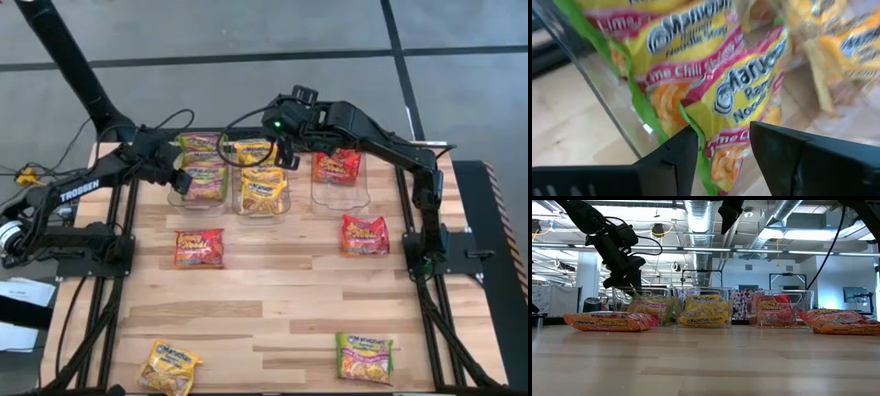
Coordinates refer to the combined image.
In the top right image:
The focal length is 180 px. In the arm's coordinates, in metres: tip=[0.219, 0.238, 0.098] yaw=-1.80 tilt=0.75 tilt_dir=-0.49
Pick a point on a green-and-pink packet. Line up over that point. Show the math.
Green-and-pink packet: pixel (749, 103)
Where the gripper would land: (720, 132)
Error right in the image ≈ 0.022 m
Error up in the image ≈ 0.021 m
Image right, in the arm's axes = (cos(yaw), sin(yaw)) = (cos(-1.80), sin(-1.80)) = (-0.227, -0.974)
Image up, in the arm's axes = (-sin(yaw), cos(yaw)) = (0.974, -0.227)
Move = error right × image right + error up × image up = 0.022 × (-0.227, -0.974) + 0.021 × (0.974, -0.227) = (0.015, -0.026) m
Target = tip + move = (0.219, 0.238) + (0.015, -0.026) = (0.234, 0.212) m
Length of the move = √(0.015² + (-0.026)²) = 0.030 m
Lined up already (within 0.02 m)? 0.030 ≥ 0.02, so no
